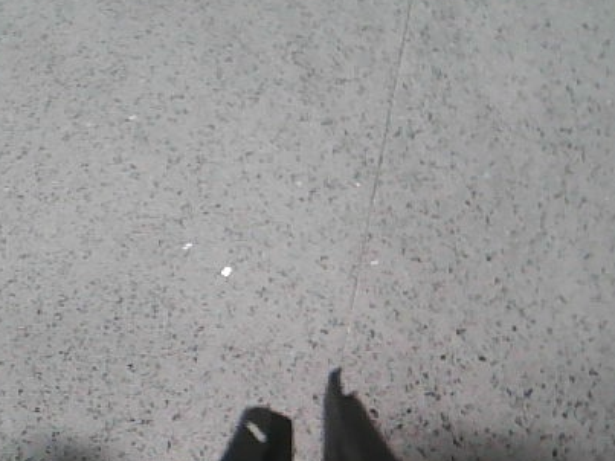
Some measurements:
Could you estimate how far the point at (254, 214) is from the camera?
approx. 14.8 in
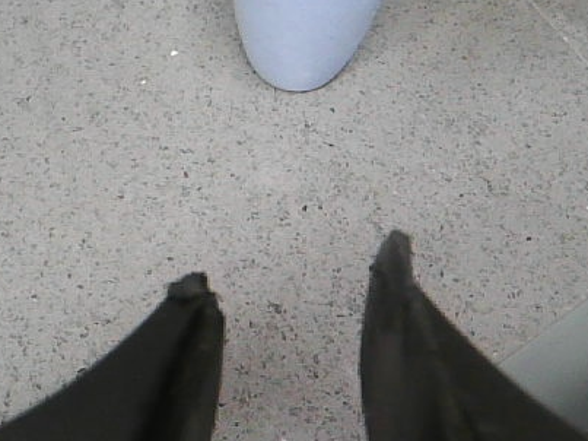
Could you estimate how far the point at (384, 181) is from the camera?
approx. 14.6 in
